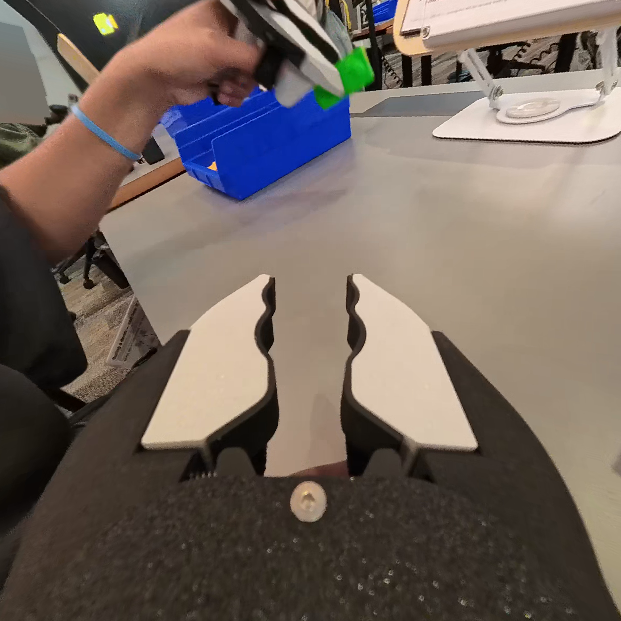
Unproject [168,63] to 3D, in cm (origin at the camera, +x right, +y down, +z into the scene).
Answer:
(-13.9, -24.3, 27.7)

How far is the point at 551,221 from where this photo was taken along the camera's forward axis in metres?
0.258

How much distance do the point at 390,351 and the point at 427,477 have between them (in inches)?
1.31

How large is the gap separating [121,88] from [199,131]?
0.330 meters

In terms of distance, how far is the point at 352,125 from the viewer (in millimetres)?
614

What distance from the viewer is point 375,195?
1.252ft

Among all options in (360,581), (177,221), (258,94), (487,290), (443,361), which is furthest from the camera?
(258,94)

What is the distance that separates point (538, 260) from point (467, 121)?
13.52 inches

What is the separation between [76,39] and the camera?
2615 mm

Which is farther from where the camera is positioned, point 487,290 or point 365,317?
point 487,290

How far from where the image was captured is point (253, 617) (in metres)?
0.040

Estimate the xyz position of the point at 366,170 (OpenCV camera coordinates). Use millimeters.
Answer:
(87, -217, 442)

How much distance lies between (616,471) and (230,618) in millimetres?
186

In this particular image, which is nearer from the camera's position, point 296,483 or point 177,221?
point 296,483

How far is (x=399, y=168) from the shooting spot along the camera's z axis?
413 millimetres

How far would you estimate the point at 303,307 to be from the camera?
27.5 cm

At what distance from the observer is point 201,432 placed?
0.213 feet

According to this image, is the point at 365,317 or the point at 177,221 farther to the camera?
the point at 177,221

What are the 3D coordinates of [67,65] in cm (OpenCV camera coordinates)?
(-232.5, -235.8, 272.9)

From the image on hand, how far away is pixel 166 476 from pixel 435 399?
6.1 cm

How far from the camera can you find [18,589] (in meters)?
0.045

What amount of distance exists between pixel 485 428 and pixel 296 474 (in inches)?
5.63

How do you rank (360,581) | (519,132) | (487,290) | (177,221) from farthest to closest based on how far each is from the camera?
(177,221) > (519,132) > (487,290) > (360,581)
